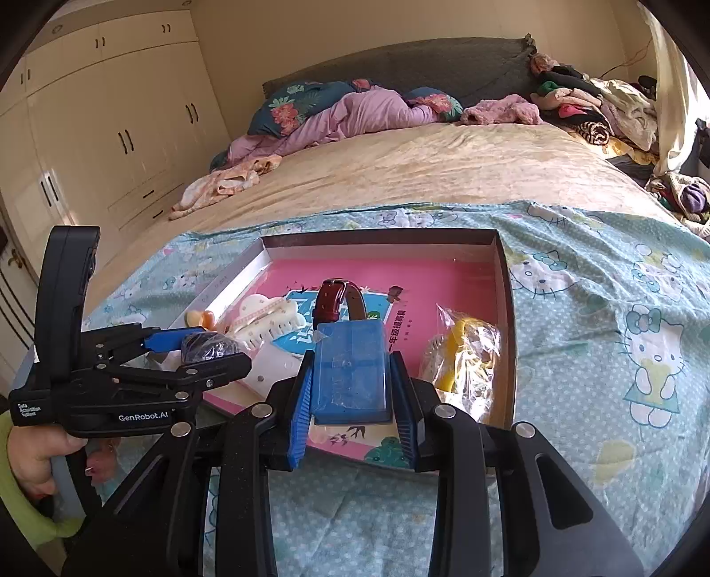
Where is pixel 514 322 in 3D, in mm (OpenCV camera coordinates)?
(103, 19, 151)

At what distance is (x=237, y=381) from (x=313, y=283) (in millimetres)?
137

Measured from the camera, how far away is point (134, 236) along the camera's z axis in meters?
1.63

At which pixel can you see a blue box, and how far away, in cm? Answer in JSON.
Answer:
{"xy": [351, 368], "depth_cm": 10.1}

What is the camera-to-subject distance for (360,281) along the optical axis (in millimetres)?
281

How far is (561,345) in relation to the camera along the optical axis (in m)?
0.16

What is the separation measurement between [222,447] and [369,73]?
83.90 inches

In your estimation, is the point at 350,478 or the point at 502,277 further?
the point at 502,277

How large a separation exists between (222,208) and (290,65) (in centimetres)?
195.6

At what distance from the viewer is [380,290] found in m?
0.26

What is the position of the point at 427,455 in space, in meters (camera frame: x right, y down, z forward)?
(0.020, 0.044, 0.062)

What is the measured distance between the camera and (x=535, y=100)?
1098 millimetres

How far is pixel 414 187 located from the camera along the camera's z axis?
18.77 inches

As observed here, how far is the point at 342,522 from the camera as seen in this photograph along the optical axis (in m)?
0.12

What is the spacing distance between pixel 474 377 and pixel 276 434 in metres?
0.10

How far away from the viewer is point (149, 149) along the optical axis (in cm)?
157.5

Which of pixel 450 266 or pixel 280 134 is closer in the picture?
pixel 450 266

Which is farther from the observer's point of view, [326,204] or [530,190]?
[326,204]
